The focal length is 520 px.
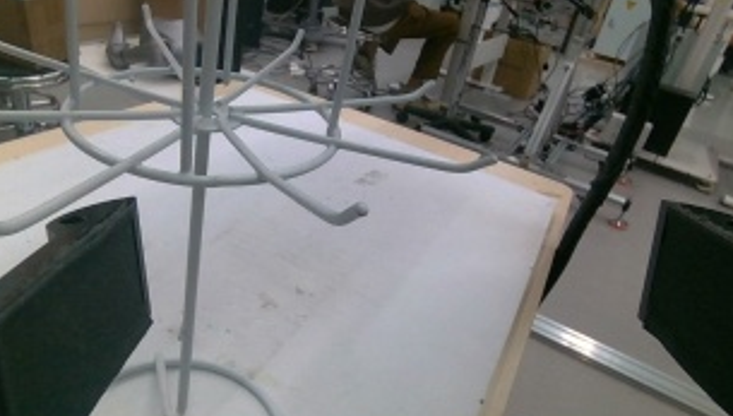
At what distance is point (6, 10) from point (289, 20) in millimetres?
2588

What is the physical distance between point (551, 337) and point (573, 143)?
5.025 ft

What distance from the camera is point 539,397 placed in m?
1.35

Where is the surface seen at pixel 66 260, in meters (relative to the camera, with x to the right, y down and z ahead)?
(-0.038, 0.007, 0.065)

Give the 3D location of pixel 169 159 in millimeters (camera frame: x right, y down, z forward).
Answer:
(-237, -58, 613)

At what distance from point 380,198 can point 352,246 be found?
0.12 meters

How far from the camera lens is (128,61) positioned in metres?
2.69

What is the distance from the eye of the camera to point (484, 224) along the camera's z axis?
62.4 centimetres

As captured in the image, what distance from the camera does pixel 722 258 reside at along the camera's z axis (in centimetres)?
7.9

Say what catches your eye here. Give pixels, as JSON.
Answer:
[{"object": "rack", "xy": [198, 131]}]

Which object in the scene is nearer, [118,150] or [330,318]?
[330,318]

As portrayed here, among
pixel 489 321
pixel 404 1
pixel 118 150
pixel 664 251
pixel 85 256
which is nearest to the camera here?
pixel 85 256

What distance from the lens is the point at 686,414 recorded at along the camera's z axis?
1.40m

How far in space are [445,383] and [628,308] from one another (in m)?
1.64

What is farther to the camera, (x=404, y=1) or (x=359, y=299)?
(x=404, y=1)

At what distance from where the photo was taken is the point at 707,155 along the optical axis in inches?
128.26

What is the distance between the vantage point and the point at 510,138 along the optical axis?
2.92 m

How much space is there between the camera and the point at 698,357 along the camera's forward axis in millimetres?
84
